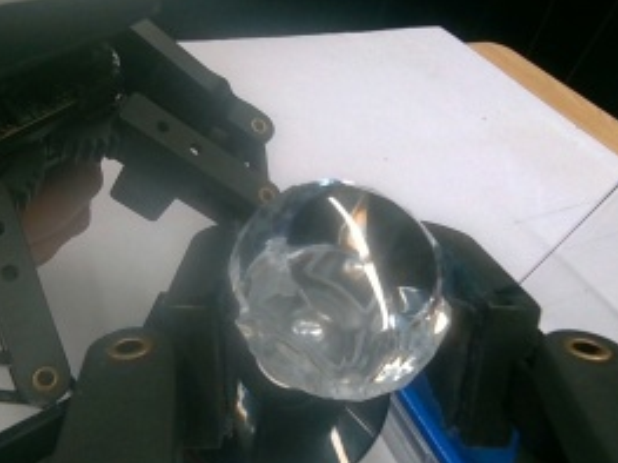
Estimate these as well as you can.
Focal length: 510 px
Question: Depth estimate for the spot at 377,132, please. (in cm) Roughly is fine.
Answer: ~39 centimetres.

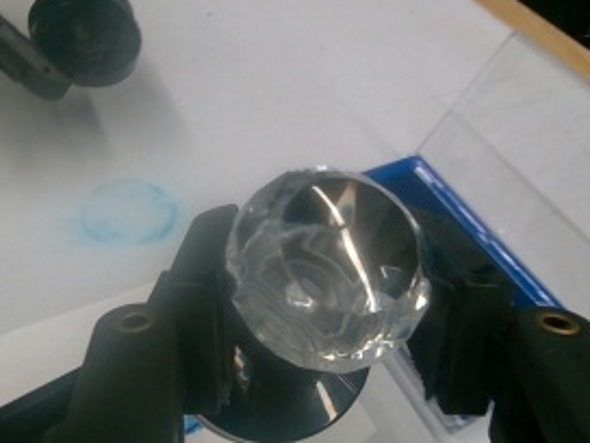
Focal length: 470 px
Question: Depth estimate for the spot at 335,318, please. (in cm) Roughly is fine.
Answer: ~8 centimetres.

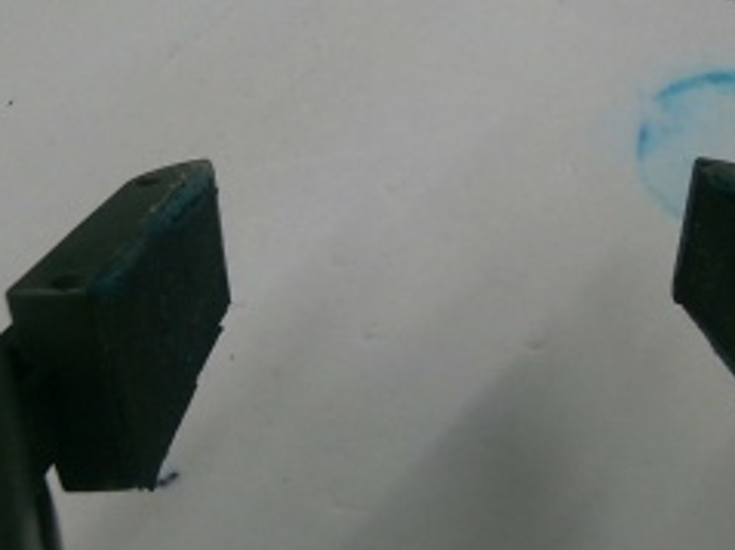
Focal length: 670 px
Question: Depth estimate for the spot at 241,459, please. (in cm) Roughly is fine.
Answer: ~14 centimetres.

